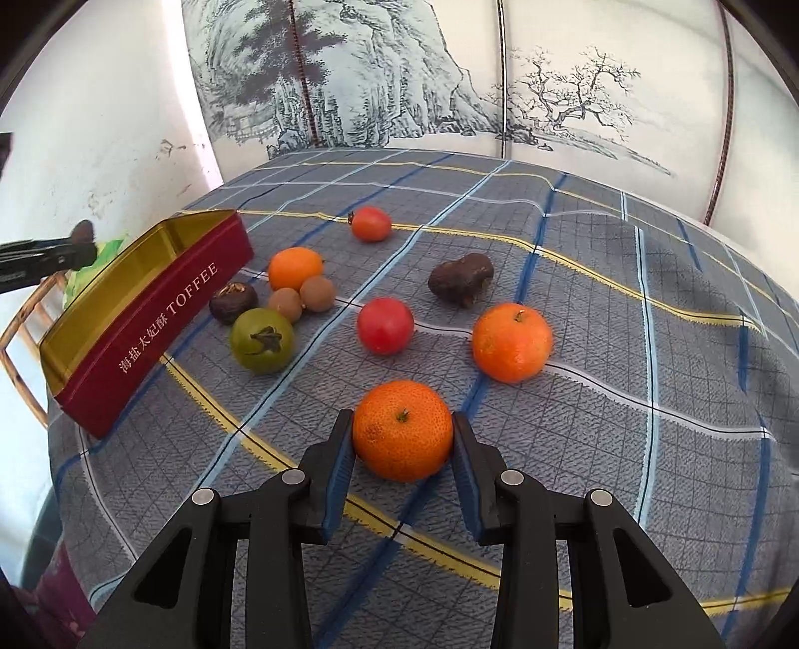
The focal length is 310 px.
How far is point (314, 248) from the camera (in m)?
0.267
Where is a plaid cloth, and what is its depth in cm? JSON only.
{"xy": [649, 399], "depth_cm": 13.2}
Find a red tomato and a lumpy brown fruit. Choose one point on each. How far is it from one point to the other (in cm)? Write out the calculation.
Red tomato: at (385, 325), depth ≈ 15.7 cm
Lumpy brown fruit: at (461, 279), depth ≈ 17.5 cm
Gap across the image ≈ 5.1 cm
Depth gap = 17.5 − 15.7 = 1.8 cm
Total distance = √(gap across the image² + depth gap²) = √(5.1² + 1.8²) = 5.4 cm
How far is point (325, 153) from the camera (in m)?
0.584
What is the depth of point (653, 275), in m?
0.200
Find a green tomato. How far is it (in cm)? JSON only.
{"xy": [262, 340], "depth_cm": 14.9}
